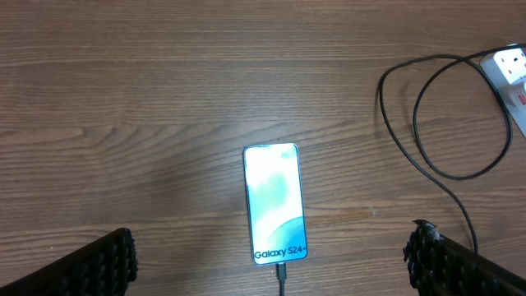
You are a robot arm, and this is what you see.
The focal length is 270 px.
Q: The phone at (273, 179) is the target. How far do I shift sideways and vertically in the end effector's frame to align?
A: Move 0.013m to the right and 0.126m down.
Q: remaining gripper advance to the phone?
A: Close to 0.238m.
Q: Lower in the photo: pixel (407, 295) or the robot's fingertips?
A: In the photo, pixel (407, 295) appears lower than the robot's fingertips.
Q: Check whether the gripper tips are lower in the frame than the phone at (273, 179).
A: Yes.
